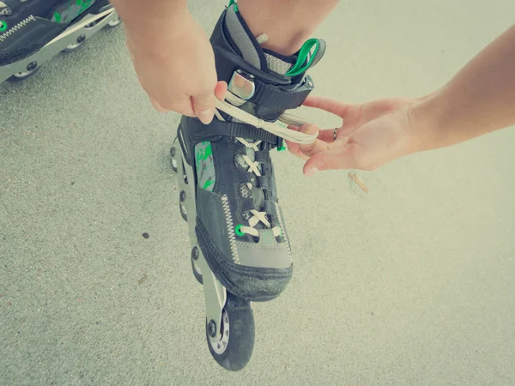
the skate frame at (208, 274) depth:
20.5 inches
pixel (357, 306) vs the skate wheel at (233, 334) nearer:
The skate wheel at (233, 334)
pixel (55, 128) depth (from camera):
23.0 inches
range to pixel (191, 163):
21.9 inches
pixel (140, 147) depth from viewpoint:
24.3 inches
